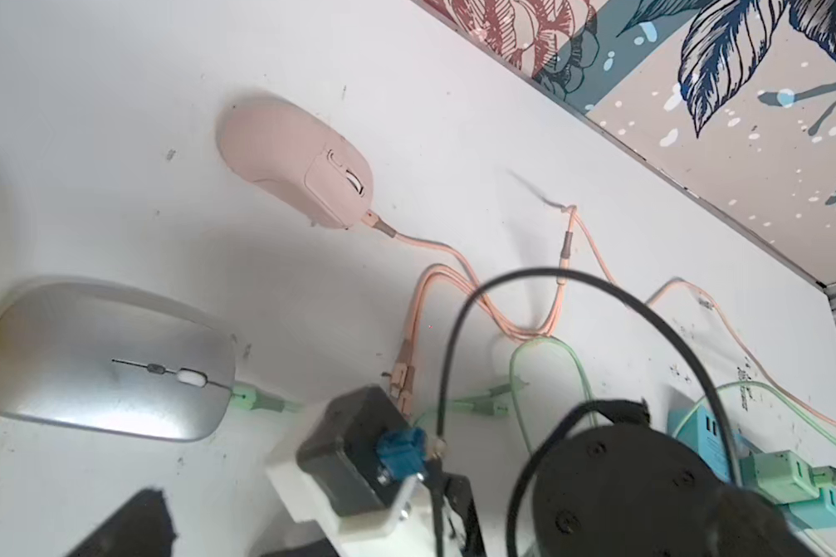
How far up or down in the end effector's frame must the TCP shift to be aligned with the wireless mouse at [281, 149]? It's 5.0 centimeters down.
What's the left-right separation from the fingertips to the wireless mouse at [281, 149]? Something like 9.9 centimeters to the left.
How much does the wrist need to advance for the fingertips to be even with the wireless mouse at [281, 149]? That'd be 27.1 centimeters.
